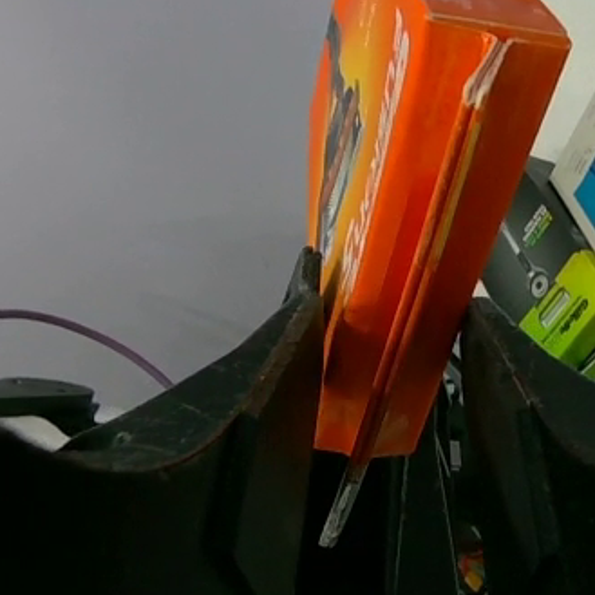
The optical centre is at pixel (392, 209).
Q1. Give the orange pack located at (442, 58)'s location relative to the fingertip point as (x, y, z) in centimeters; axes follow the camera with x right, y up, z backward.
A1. (1.0, 4.0, 4.7)

